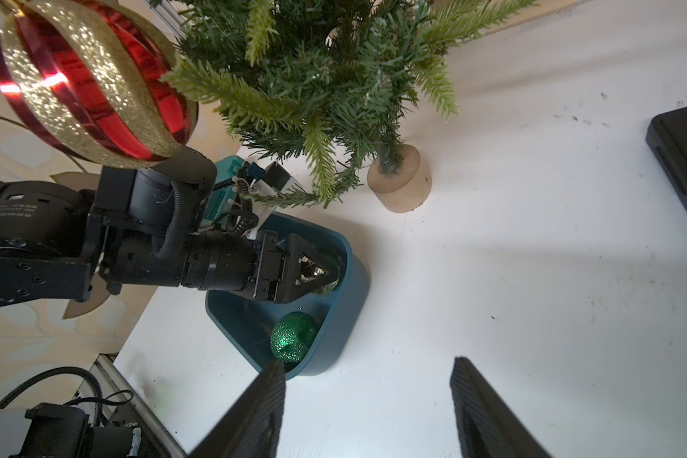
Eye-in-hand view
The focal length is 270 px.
To get my fingers lined up with the green ball, which way and how far do I move sideways, in millimeters? 80 millimeters to the left
After going 250 millimeters forward, am I still short of the green ball? Write 1 for yes and 0 for no. 0
